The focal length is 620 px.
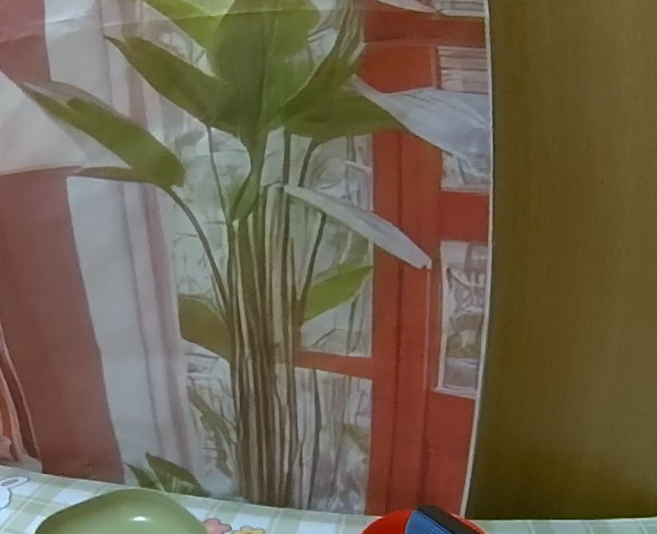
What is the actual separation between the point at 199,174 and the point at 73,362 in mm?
255

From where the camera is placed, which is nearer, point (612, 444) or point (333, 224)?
point (333, 224)

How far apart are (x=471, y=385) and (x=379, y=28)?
13.49 inches

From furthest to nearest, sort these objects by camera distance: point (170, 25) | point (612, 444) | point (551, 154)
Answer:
point (612, 444) > point (551, 154) > point (170, 25)

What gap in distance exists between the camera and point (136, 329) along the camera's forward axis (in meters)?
0.621

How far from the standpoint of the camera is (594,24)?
546mm

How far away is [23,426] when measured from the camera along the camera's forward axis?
67.4 centimetres

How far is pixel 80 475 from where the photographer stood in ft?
2.279

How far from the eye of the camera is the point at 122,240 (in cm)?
58.6

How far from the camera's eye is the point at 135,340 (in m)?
0.625

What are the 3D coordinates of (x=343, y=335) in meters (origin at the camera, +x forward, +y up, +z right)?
(0.606, -0.066, 0.014)

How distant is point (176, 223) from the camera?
1.908 feet

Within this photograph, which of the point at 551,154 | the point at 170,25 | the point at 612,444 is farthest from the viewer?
the point at 612,444

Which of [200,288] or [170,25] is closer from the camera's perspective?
[170,25]

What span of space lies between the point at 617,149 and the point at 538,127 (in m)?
0.084

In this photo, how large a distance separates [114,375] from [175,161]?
245 millimetres

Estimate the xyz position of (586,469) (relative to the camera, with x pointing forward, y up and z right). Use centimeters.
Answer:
(64.1, -21.1, 29.8)

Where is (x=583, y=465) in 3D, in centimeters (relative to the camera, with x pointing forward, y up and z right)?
(64.0, -20.6, 29.3)

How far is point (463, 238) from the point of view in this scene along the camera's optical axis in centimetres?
57.1

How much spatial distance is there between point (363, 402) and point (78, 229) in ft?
1.083

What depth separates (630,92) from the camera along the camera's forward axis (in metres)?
0.552

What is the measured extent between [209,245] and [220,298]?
5.5 cm

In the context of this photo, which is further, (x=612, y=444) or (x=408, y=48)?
(x=612, y=444)
